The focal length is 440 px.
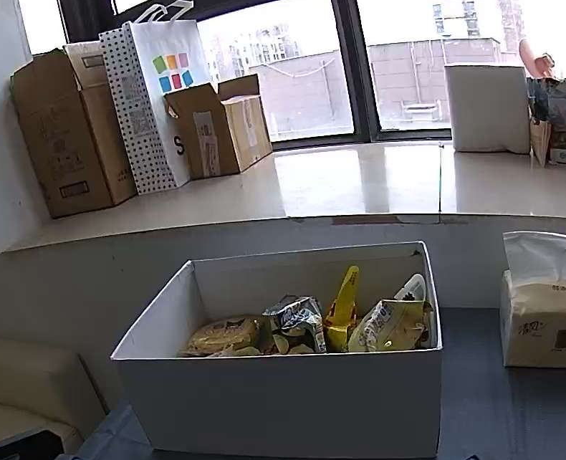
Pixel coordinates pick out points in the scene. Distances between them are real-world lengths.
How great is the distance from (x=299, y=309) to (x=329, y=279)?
0.12 meters

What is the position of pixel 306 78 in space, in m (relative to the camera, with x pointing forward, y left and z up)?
(1.094, -0.060, 0.395)

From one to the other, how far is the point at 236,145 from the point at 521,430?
78.6cm

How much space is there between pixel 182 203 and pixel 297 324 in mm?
498

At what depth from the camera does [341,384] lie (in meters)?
0.32

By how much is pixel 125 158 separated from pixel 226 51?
0.41 m

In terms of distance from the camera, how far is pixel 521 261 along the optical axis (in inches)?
16.76

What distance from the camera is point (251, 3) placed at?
103.7cm

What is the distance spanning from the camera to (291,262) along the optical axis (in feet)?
1.69

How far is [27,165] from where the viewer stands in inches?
37.65

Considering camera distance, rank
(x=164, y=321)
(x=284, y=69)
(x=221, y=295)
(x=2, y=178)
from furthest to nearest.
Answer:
(x=284, y=69), (x=2, y=178), (x=221, y=295), (x=164, y=321)

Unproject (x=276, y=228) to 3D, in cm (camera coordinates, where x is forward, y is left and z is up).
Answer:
(61.3, 0.8, 0.2)

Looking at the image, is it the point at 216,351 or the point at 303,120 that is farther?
the point at 303,120

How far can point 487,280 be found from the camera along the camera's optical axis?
531 mm

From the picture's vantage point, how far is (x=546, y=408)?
353mm

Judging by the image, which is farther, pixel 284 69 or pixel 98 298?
pixel 284 69

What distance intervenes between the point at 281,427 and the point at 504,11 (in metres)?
1.02

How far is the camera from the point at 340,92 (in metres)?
1.08

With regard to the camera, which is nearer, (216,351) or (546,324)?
(546,324)

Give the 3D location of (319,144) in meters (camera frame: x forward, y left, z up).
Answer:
(1.115, -0.092, 0.222)

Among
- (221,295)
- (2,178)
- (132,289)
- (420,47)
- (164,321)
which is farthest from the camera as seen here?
(420,47)

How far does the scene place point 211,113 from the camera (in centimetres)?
92.5

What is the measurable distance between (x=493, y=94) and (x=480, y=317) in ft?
1.57
